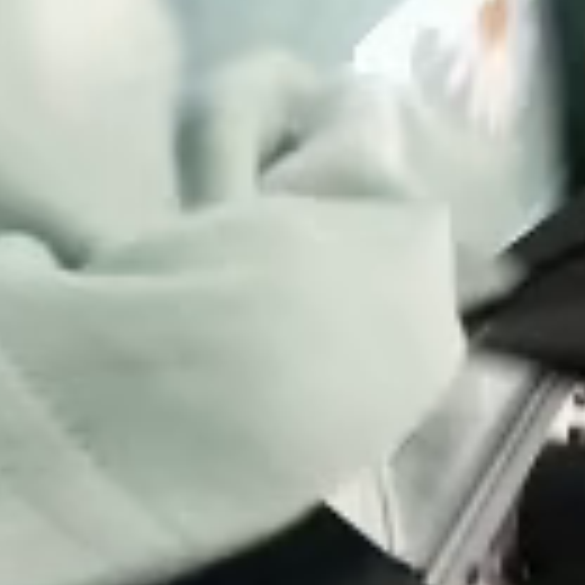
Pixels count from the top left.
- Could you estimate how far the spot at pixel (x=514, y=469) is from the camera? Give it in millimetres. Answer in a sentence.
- Seen from the camera, the spot at pixel (x=514, y=469) lies at a depth of 672 mm.
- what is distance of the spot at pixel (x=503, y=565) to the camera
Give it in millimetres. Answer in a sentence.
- Seen from the camera, the spot at pixel (x=503, y=565) lies at a depth of 649 mm.
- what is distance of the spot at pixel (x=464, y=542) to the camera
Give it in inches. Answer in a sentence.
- The estimated depth of the spot at pixel (x=464, y=542) from the camera is 24.7 in.
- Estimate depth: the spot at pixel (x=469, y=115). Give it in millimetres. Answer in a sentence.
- Along the camera's viewing axis, the spot at pixel (x=469, y=115) is 632 mm out.
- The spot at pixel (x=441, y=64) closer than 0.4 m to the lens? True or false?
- False
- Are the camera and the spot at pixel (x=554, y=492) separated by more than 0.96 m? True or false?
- False
